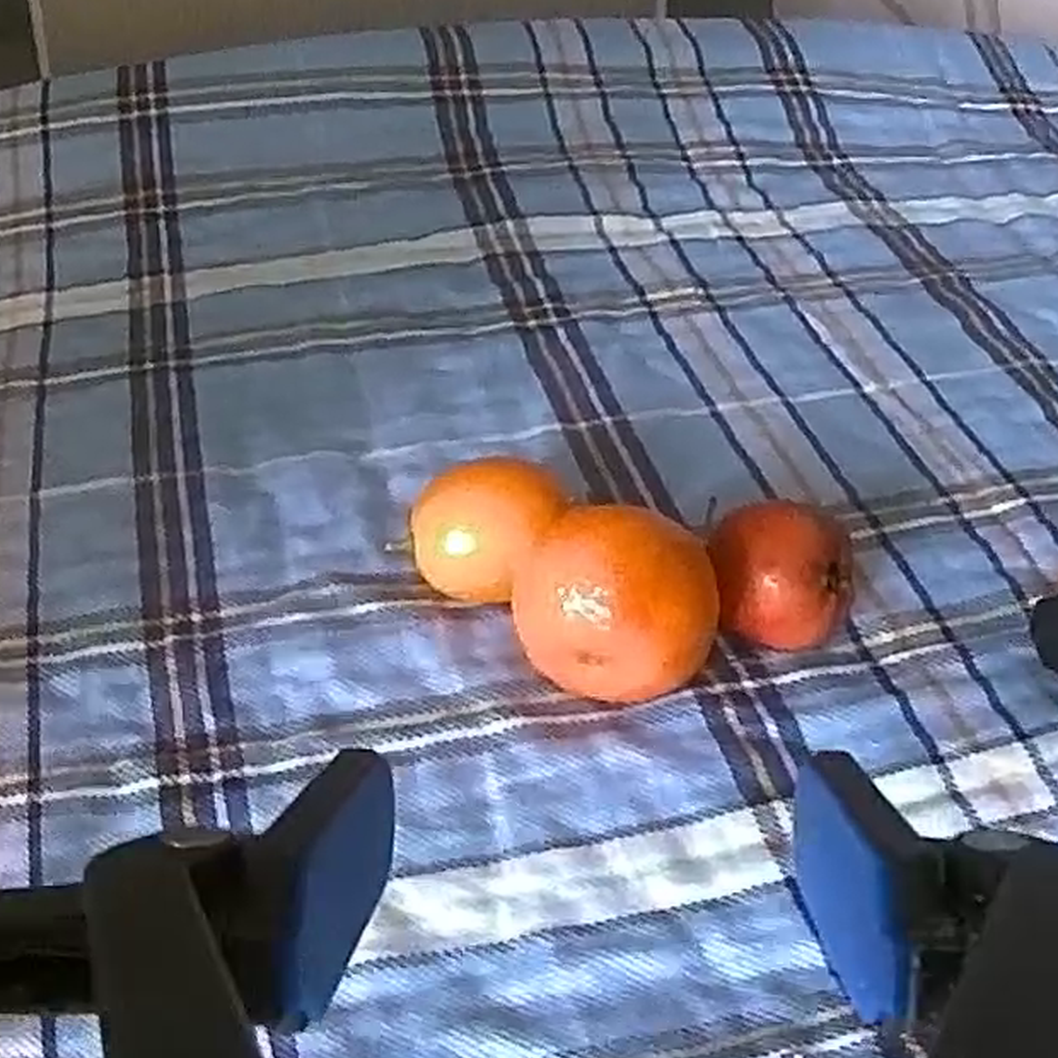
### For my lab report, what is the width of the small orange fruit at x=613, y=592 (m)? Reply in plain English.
In reality, the small orange fruit at x=613, y=592 is 0.038 m wide.

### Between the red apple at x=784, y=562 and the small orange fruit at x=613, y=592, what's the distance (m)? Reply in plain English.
The distance from the red apple at x=784, y=562 to the small orange fruit at x=613, y=592 is 0.038 m.

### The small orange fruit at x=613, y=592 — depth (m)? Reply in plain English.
The small orange fruit at x=613, y=592 has a depth from the camera of 0.232 m.

